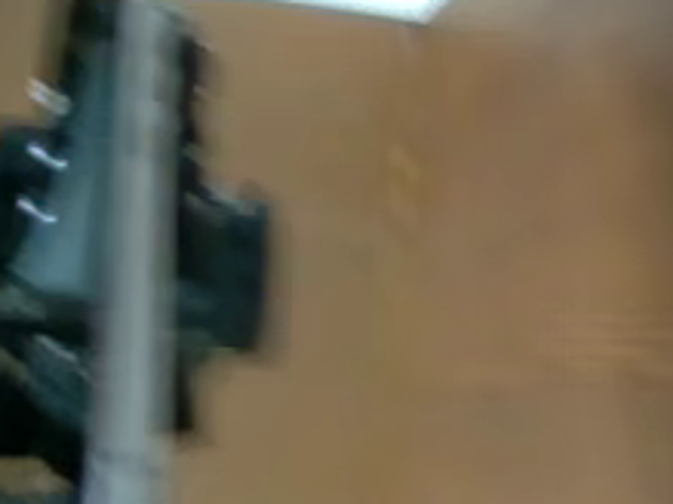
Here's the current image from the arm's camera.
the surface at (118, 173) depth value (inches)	9.7
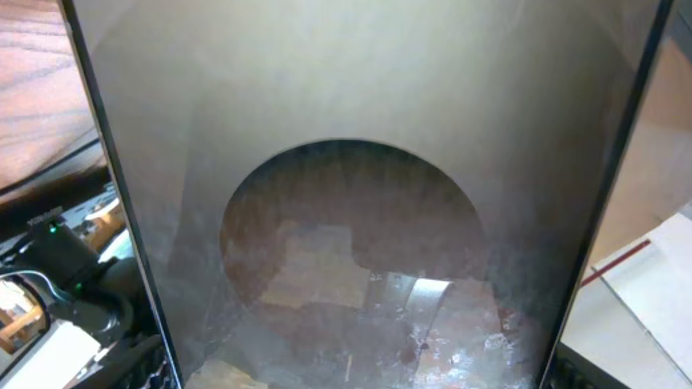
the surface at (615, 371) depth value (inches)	96.1
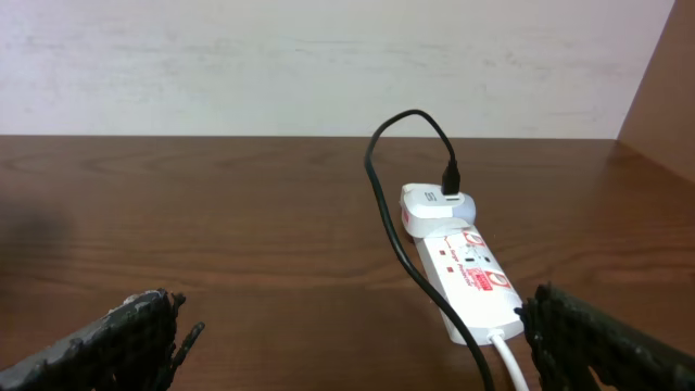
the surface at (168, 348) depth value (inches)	3.6
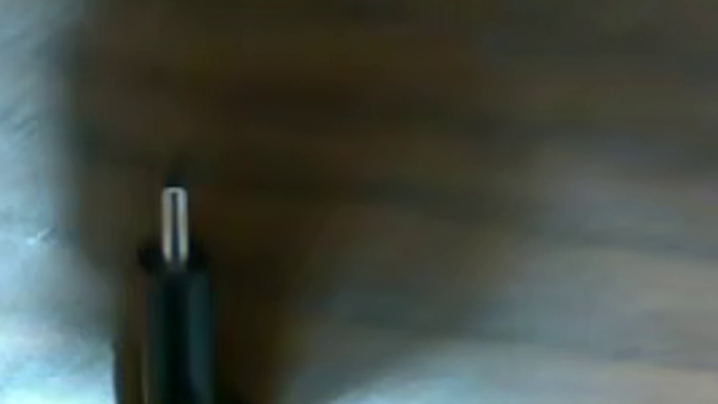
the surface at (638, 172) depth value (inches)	3.2
